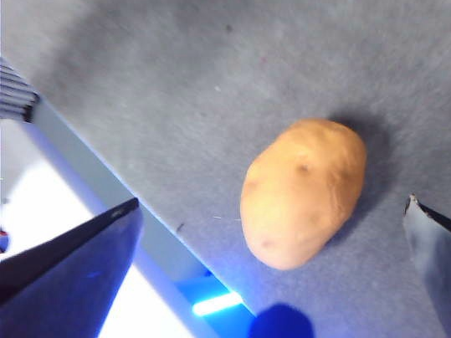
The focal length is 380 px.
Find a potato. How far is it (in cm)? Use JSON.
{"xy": [303, 192], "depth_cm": 19.6}
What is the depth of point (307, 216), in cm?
19.6
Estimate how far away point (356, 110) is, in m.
0.250
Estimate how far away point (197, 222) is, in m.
0.281
